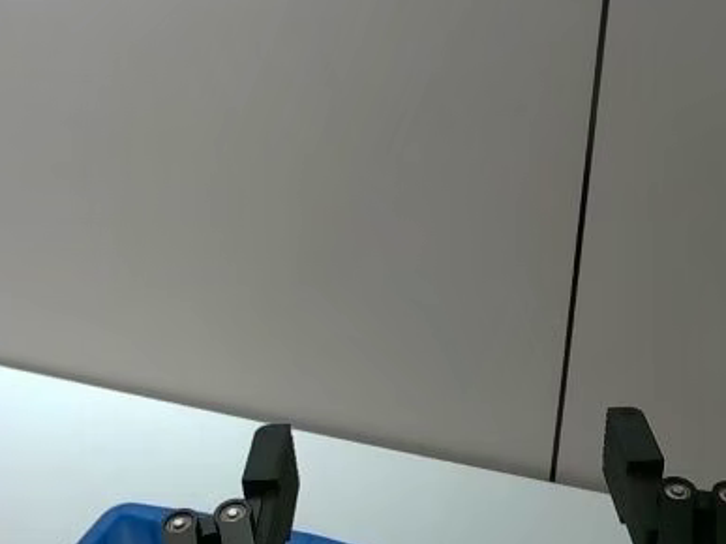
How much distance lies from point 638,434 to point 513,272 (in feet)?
1.184

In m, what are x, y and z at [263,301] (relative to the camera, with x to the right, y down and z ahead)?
(-0.079, 0.023, 0.609)

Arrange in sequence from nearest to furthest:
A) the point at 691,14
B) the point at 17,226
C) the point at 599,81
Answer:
1. the point at 691,14
2. the point at 599,81
3. the point at 17,226

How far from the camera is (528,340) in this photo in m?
0.534

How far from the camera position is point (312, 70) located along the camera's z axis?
515 mm

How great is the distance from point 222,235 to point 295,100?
0.132 metres

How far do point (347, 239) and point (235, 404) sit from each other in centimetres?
20.3

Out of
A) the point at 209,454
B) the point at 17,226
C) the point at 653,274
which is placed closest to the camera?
the point at 653,274

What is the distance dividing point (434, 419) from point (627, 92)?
29.4 cm

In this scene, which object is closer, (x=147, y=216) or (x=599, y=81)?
(x=599, y=81)

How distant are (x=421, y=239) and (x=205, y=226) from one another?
0.589 feet

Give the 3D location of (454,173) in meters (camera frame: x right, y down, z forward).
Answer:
(0.064, -0.068, 0.505)

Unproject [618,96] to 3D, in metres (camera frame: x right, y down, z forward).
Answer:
(0.159, -0.109, 0.445)

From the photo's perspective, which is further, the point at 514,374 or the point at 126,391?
the point at 126,391

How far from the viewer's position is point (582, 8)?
43.3 cm

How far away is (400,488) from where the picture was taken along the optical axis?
567 mm

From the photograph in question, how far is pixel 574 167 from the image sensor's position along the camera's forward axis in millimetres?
472

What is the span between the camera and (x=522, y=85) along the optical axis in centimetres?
46.5

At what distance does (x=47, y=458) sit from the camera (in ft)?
2.002

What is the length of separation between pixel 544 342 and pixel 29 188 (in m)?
0.450

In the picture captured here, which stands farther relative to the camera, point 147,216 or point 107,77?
point 147,216

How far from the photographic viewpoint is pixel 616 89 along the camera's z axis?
443mm

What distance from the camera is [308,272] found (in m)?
0.582
